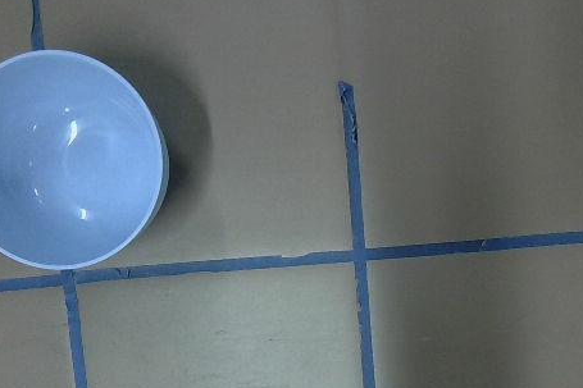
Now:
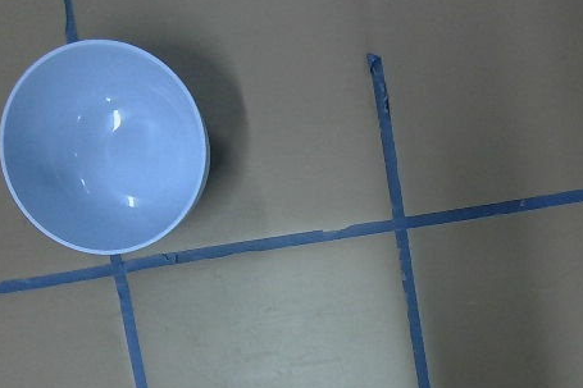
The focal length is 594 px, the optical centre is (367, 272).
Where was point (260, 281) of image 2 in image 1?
[213, 302]
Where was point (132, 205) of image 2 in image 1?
[85, 218]
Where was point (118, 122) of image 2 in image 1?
[75, 133]
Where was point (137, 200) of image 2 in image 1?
[90, 213]
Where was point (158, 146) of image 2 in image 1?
[117, 158]
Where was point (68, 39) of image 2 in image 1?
[33, 42]
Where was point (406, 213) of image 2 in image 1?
[367, 244]
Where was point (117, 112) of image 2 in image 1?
[74, 123]
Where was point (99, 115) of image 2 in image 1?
[57, 125]
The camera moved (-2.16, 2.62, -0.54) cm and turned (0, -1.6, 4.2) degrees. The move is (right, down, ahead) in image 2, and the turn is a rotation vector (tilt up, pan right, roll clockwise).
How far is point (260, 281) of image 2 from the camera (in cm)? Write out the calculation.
Same point in image 1: (213, 302)
Lens distortion: small
Without the rotation = (213, 302) rotated by (0, 1.6, -4.2) degrees = (233, 312)
Parallax in y = 312 - 281 = 31 px
Pixels from centre = 312 - 272 = 40 px
Depth = (focal length * move down - pixels from centre * move ahead) / parallax = (594 * 2.62 - 40 * (-0.54)) / 31 = (1556.28 - (-21.6)) / 31 = 1577.88 / 31 = 50.9 cm
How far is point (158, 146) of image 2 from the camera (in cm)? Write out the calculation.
Same point in image 1: (117, 158)
Lens distortion: small
Without the rotation = (117, 158) rotated by (0, 1.6, -4.2) degrees = (129, 177)
Parallax in y = 177 - 146 = 31 px
Pixels from centre = 177 - 272 = -95 px
Depth = (focal length * move down - pixels from centre * move ahead) / parallax = (594 * 2.62 - (-95) * (-0.54)) / 31 = (1556.28 - 51.3) / 31 = 1504.98 / 31 = 48.5 cm
